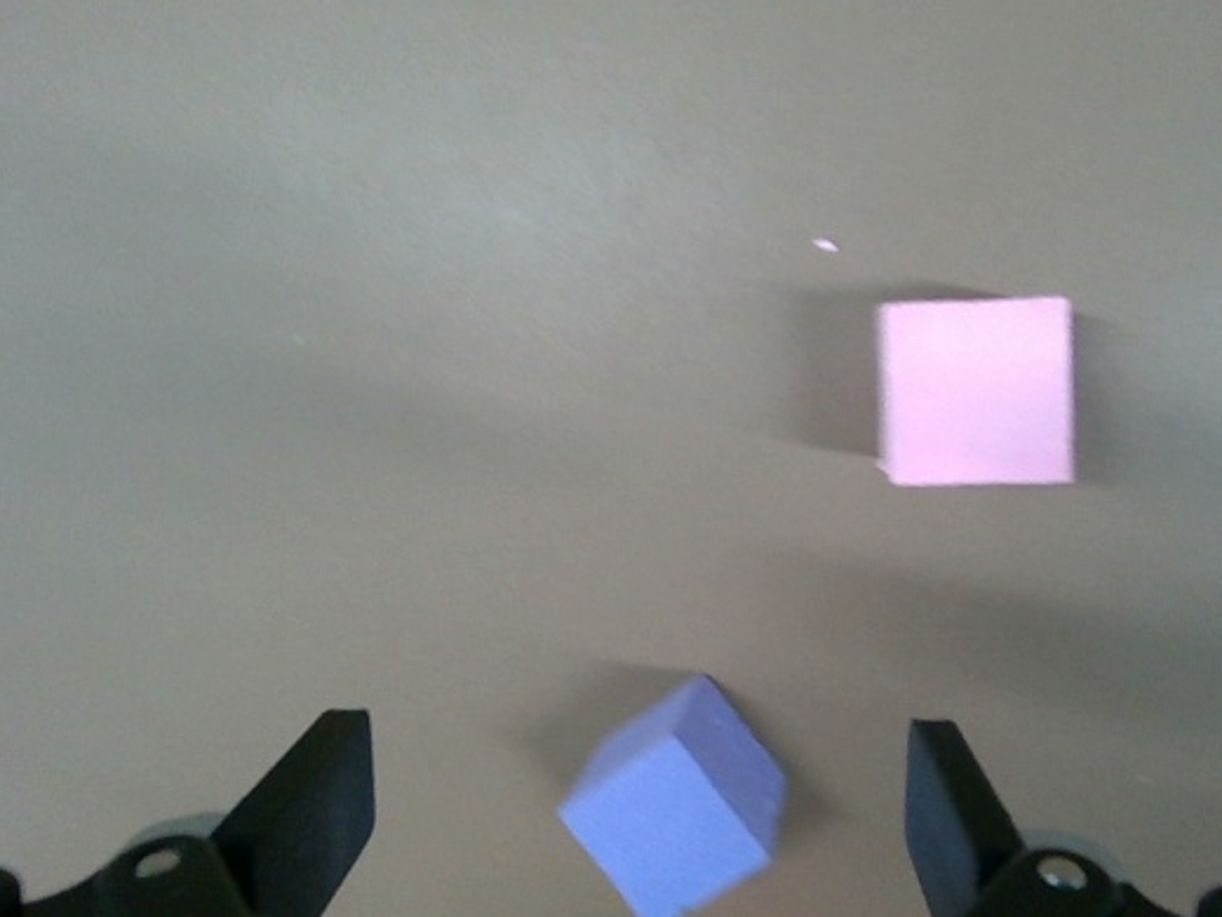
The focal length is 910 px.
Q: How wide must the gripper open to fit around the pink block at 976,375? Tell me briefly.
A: Approximately 0.061 metres.
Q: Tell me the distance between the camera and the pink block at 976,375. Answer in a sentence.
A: I'd estimate 0.304 metres.
